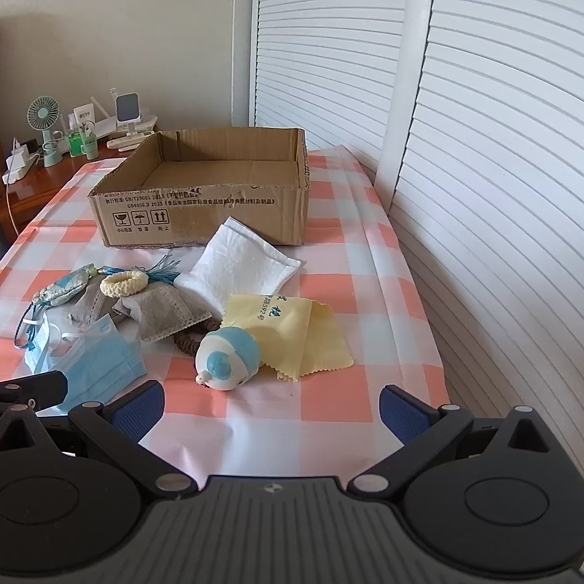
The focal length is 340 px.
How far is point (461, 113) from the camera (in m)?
0.321
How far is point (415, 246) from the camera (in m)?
0.491
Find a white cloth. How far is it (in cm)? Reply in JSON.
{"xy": [238, 262], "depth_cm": 34.1}
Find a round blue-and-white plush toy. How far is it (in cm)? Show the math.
Location: (228, 353)
Endpoints: (195, 358), (260, 358)
Size in pixels = 260 - 195 = 65 px
Real size ≈ 4.8 cm
Depth = focal length · real size / size in pixels = 340 · 4.8 / 65 = 25.1 cm
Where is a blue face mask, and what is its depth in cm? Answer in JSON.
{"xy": [100, 364], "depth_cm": 23.9}
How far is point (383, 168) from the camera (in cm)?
49.9
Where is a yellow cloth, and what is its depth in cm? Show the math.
Location: (298, 333)
Endpoints: (286, 377), (289, 296)
Size in pixels = √((289 - 286)² + (377 - 296)²) = 81 px
Real size ≈ 6.5 cm
Depth = focal length · real size / size in pixels = 340 · 6.5 / 81 = 27.3 cm
